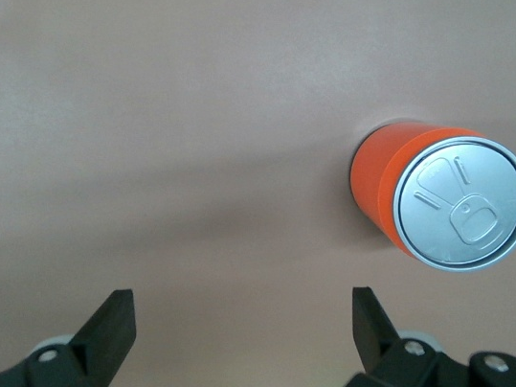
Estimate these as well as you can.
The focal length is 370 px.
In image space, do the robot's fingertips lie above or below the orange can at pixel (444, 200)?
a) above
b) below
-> b) below
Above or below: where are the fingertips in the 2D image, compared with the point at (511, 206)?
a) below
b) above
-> a) below
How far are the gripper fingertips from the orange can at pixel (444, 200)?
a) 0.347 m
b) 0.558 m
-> a) 0.347 m
